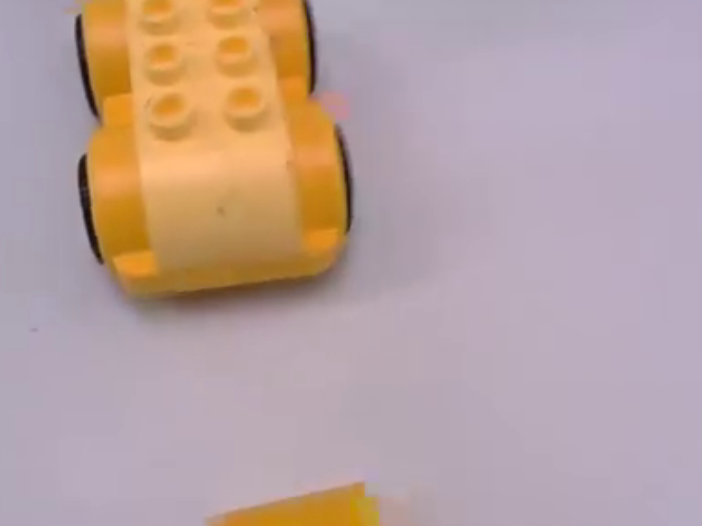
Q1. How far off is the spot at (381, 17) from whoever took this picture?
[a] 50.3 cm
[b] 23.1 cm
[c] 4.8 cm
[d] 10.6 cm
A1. [b]

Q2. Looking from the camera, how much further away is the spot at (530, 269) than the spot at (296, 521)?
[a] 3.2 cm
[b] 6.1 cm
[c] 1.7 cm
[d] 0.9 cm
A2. [b]

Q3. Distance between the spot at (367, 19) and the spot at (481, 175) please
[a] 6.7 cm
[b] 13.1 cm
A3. [a]

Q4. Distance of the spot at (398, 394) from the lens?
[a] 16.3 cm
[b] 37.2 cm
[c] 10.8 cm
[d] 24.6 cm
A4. [a]

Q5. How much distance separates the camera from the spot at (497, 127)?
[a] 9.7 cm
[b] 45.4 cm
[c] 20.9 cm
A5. [c]

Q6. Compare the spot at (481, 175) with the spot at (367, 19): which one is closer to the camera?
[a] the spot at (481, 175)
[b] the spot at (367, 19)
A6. [a]

